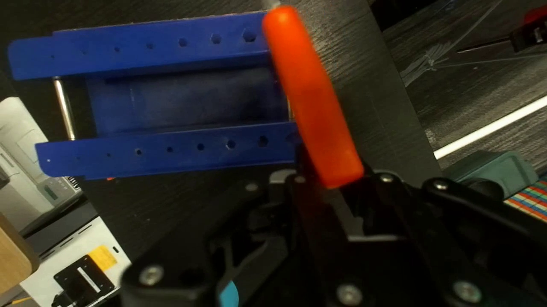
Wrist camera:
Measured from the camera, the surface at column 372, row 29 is 28 centimeters away.
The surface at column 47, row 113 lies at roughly 29 centimeters from the camera.
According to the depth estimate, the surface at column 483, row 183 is 112 centimeters from the camera.
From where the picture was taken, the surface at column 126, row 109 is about 27 centimeters away.
